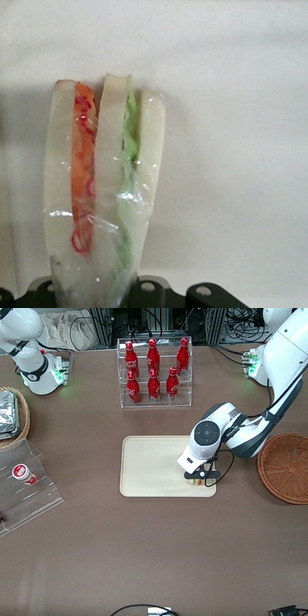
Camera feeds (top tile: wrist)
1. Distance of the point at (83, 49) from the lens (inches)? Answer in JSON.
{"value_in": 6.4}
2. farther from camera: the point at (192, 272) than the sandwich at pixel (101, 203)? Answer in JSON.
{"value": true}
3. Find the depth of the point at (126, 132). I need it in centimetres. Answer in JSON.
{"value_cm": 13.7}
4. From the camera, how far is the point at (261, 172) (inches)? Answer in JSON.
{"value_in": 7.3}
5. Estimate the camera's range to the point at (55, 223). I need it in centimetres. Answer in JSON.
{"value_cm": 11.4}
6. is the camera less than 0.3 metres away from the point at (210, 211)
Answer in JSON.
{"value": true}
